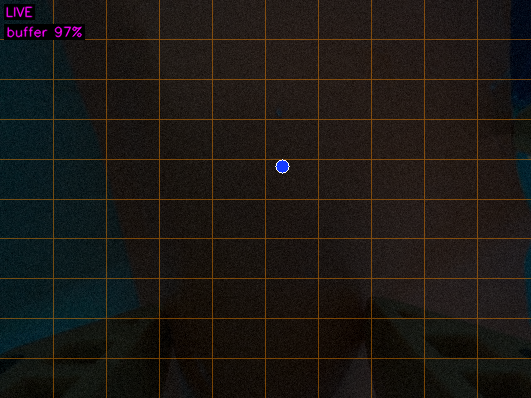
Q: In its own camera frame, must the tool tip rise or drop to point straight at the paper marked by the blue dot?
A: up
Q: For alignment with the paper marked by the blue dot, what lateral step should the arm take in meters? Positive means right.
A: 0.004
